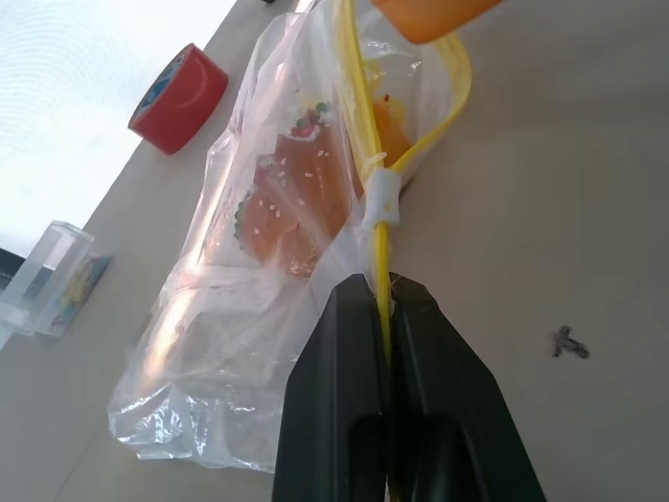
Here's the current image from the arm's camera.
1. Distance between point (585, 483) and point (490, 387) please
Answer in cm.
about 3.9 centimetres
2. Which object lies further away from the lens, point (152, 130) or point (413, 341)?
point (152, 130)
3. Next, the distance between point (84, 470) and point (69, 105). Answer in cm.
about 68.0 centimetres
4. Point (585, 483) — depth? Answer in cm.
about 8.2 centimetres
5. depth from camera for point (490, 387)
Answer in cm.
about 6.5 centimetres
